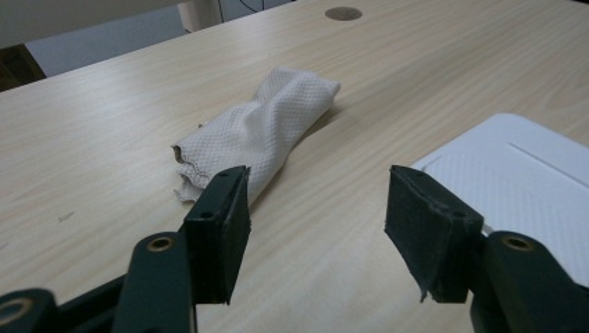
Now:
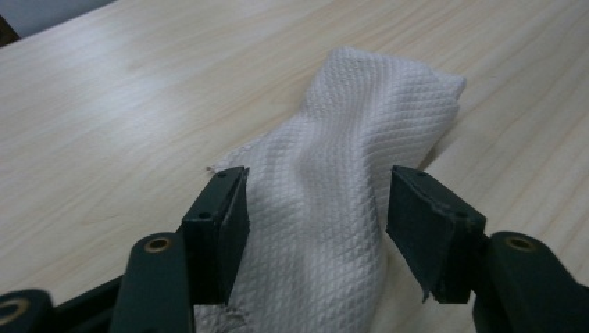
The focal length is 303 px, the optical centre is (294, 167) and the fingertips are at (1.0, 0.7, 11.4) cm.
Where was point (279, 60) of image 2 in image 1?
[247, 78]
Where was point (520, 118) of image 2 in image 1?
[378, 109]
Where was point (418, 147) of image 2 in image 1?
[310, 116]
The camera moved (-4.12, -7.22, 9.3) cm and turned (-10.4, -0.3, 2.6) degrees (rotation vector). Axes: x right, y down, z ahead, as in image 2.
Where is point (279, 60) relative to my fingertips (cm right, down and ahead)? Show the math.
In image 1: (247, 78)
Lens distortion: small
With the camera's turn undone = (247, 78) rotated by (10.4, 0.3, -2.6) degrees = (240, 17)
Parallax in y = 17 - 60 = -43 px
Pixels from centre = 17 - 167 = -150 px
Depth = (focal length × move down - pixels from centre × move ahead) / parallax = (303 × (-7.22) - (-150) × 9.3) / (-43) = (-2187.66 - (-1395)) / (-43) = -792.66 / (-43) = 18.4 cm
Right of the camera = (x - centre x) × depth / focal length = (279 - 294) × 18.4 / 303 = -0.9 cm
Down from the camera = (y - centre y) × depth / focal length = (60 - 167) × 18.4 / 303 = -6.5 cm
Offset = (right, down, depth) - fingertips = (-0.9, -6.5, 18.4) - (1.0, 0.7, 11.4) = (-1.9, -7.2, 7.0) cm
Between the fingers? no
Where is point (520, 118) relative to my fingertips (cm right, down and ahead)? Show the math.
In image 1: (378, 109)
Lens distortion: small
With the camera's turn undone = (378, 109) rotated by (10.4, 0.3, -2.6) degrees = (380, 45)
Parallax in x = 380 - 520 = -140 px
Pixels from centre = 380 - 294 = 86 px
Depth = (focal length × move right - pixels from centre × move ahead) / parallax = (303 × (-4.12) - 86 × 9.3) / (-140) = (-1248.36 - 799.8) / (-140) = -2048.16 / (-140) = 14.6 cm
Right of the camera = (x - centre x) × depth / focal length = (520 - 294) × 14.6 / 303 = 10.9 cm
Down from the camera = (y - centre y) × depth / focal length = (118 - 167) × 14.6 / 303 = -2.4 cm
Offset = (right, down, depth) - fingertips = (10.9, -2.4, 14.6) - (1.0, 0.7, 11.4) = (9.9, -3.1, 3.2) cm
Between the fingers? no
